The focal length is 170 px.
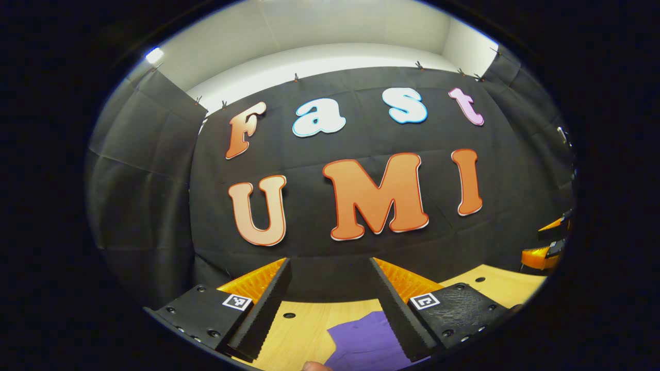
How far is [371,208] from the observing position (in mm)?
598

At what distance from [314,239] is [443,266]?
23.71 inches

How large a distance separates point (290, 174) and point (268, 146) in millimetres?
218

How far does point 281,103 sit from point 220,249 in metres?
0.99

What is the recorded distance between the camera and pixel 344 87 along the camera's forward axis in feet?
2.35

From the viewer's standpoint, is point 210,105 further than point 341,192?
Yes

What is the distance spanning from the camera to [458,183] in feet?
1.83

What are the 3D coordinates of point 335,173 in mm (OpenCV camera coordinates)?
(25, -69, 633)

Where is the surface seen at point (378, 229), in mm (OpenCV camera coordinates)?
(184, 173, 587)

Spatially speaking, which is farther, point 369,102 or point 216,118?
point 216,118

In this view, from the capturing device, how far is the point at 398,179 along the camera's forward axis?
1.943 feet

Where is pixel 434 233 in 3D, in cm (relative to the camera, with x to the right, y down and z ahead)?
(42.7, 20.3, 55.1)

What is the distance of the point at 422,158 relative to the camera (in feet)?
1.95

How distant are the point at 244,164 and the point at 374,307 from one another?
1.02 meters

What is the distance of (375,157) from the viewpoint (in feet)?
2.04

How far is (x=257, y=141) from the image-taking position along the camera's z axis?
759 mm

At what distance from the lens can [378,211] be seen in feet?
1.95

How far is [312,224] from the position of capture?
2.116 feet

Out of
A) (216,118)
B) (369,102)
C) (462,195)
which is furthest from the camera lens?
(216,118)

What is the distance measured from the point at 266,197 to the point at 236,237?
12.21 inches

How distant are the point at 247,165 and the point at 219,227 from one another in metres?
0.42

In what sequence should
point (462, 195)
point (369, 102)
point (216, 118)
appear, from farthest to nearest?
point (216, 118)
point (369, 102)
point (462, 195)

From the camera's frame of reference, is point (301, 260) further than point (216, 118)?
No
